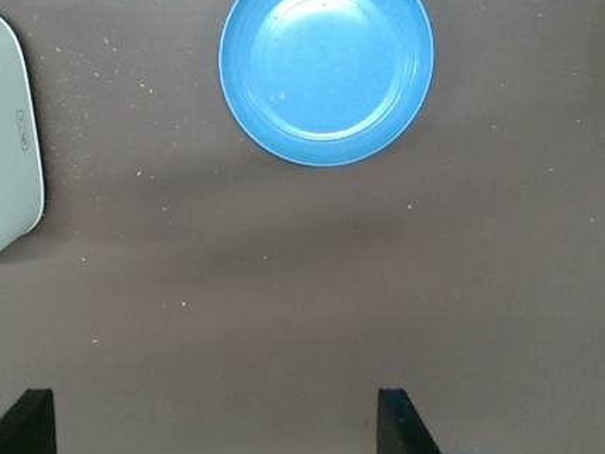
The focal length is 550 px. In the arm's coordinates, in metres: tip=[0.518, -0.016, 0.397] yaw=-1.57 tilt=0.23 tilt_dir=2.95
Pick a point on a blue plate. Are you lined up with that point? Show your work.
Blue plate: pixel (327, 35)
Going straight down, the gripper lands at: (258, 135)
Gap right in the image ≈ 0.067 m
Gap up in the image ≈ 0.092 m
Image right, in the arm's axes = (cos(yaw), sin(yaw)) = (cos(-1.57), sin(-1.57)) = (0.001, -1.000)
Image up, in the arm's axes = (-sin(yaw), cos(yaw)) = (1.000, 0.001)
Move = gap right × image right + gap up × image up = 0.067 × (0.001, -1.000) + 0.092 × (1.000, 0.001) = (0.092, -0.067) m
New position = tip + move = (0.518, -0.016) + (0.092, -0.067) = (0.610, -0.083) m
Length of the move = √(0.092² + (-0.067)²) = 0.114 m
Lined up (within 0.02 m)? 0.114 ≥ 0.02, so no
